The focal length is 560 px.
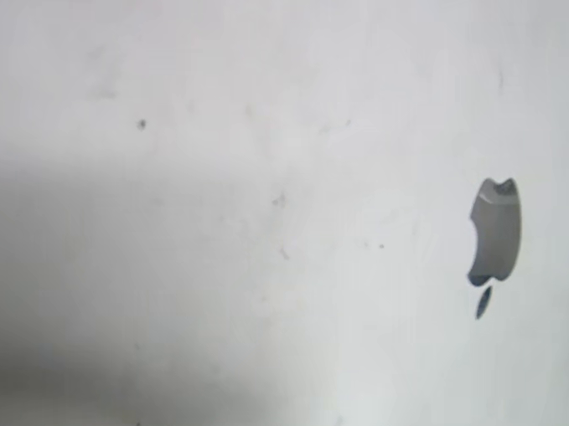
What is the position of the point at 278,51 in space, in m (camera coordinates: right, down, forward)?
(-0.002, -0.028, 0.115)

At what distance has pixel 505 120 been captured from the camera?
180 mm

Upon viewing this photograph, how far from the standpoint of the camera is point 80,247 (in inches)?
3.54

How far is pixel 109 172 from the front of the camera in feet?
0.302

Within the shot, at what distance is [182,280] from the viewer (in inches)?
4.04

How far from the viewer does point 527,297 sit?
0.201m

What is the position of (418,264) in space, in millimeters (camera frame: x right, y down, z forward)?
(33, 13, 153)

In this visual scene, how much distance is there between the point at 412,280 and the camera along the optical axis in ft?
0.499

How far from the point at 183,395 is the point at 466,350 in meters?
0.101

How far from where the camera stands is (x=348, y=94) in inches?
5.10

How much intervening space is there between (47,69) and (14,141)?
12 mm

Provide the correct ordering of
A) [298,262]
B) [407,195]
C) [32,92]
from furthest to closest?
1. [407,195]
2. [298,262]
3. [32,92]

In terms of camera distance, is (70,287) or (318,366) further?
(318,366)

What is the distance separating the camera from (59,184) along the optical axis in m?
0.087

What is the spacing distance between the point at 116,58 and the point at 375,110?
6.4 cm

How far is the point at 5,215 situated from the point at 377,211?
0.280ft

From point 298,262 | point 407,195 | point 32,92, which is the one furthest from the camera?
point 407,195

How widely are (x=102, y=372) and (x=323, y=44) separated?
0.249 feet

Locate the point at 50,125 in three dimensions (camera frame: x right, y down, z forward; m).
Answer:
(-0.037, -0.013, 0.086)

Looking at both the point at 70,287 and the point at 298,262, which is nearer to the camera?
the point at 70,287

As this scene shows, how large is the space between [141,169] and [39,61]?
0.022 m

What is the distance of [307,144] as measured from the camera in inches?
4.79
